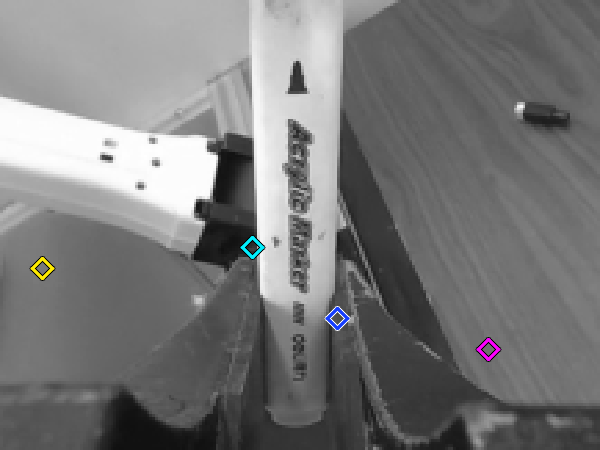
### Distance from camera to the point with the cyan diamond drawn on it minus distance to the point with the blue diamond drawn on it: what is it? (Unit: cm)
31.7

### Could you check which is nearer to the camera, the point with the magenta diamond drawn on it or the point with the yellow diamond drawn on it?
point with the magenta diamond drawn on it

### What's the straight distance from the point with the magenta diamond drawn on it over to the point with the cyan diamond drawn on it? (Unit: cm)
17.1

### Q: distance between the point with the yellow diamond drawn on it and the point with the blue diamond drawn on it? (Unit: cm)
67.1

